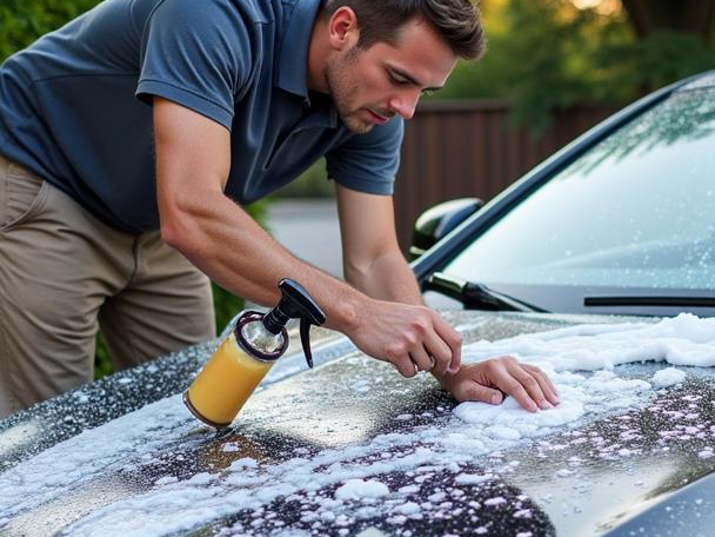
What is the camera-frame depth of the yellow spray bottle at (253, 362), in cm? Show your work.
Edges: (186, 406), (317, 305)
Physical size parallel to the image plane ~ 25.6 cm
Apparent size = sqrt((317 - 186)**2 + (406 - 305)**2) = 165 px
Focal length ~ 1420 px
Depth = focal length * physical size / apparent size = 1420 * 25.6 / 165 = 220.3 cm
